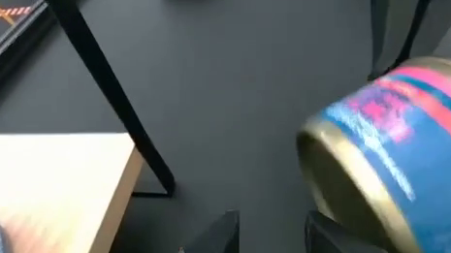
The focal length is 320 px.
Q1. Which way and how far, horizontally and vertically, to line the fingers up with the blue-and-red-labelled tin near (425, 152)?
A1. 3.6 centimeters right and 3.4 centimeters up

